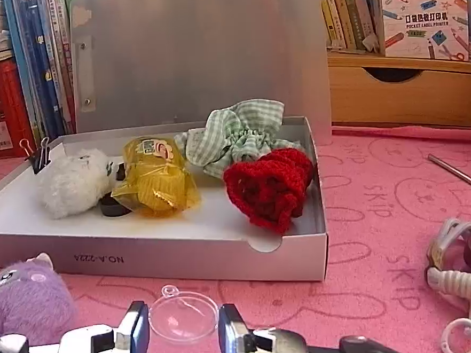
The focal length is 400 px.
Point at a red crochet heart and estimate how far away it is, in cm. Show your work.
Location: (268, 188)
Edges: (224, 172), (305, 196)
Apparent size = √((305 - 224)² + (196 - 172)²) = 84 px
True size ≈ 6.0 cm
Depth = focal length · true size / apparent size = 400 · 6.0 / 84 = 28.6 cm
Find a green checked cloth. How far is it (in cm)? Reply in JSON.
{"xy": [238, 133], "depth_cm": 36.6}
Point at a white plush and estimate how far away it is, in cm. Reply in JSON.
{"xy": [72, 183], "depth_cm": 33.7}
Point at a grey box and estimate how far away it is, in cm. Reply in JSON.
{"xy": [209, 241], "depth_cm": 23.4}
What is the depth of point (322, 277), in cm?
23.3
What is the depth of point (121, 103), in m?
0.479
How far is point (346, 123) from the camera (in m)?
0.448
